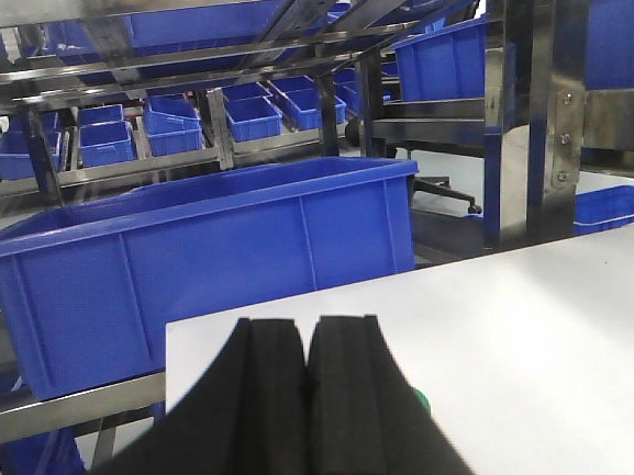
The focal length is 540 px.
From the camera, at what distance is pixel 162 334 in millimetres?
584

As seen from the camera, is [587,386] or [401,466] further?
[587,386]

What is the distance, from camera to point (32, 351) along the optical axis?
1.816 ft

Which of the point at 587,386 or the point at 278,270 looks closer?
the point at 587,386

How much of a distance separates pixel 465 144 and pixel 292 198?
0.444m

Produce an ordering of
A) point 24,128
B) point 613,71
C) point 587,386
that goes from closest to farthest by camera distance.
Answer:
1. point 587,386
2. point 613,71
3. point 24,128

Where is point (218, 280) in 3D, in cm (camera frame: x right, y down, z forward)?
(-10.8, 4.6, 59.0)

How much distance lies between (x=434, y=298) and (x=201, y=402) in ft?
1.636

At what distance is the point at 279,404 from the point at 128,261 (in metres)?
0.502

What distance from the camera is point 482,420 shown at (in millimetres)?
398

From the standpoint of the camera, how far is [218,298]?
1.949 feet

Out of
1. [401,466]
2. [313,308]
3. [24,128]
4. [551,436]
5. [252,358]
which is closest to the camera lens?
[401,466]

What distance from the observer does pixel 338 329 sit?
0.110 m

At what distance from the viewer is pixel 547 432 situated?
1.255 ft

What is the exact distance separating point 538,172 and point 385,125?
0.557m

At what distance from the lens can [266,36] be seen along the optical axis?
0.799 m

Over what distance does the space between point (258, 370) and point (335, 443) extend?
0.025 meters

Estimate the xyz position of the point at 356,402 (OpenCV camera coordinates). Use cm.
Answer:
(0.6, 2.6, 8.7)

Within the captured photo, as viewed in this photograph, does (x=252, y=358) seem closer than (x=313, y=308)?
Yes

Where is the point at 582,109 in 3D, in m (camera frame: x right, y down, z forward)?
(0.330, -0.160, 0.684)

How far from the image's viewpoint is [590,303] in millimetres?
531

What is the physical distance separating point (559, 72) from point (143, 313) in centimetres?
55.6

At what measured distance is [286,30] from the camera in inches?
30.54
